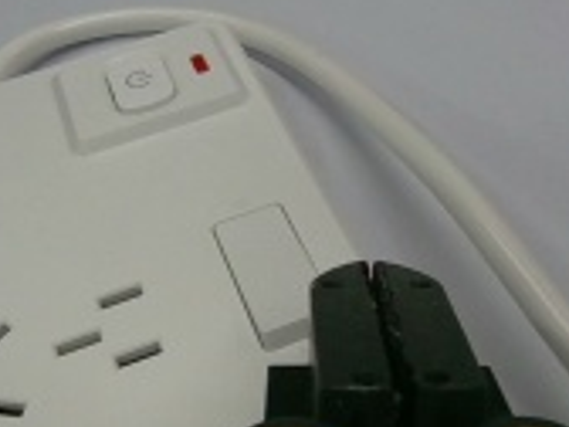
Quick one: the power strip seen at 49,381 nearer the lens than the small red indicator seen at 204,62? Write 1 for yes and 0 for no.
1
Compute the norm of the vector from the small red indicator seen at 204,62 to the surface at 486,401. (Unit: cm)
Best guess: 11.3 cm.
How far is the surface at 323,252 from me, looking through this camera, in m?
I'd say 0.131 m.
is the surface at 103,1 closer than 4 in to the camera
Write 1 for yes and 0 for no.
0
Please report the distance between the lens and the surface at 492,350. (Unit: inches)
5.6 in.
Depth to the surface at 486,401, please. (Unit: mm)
Around 74 mm.
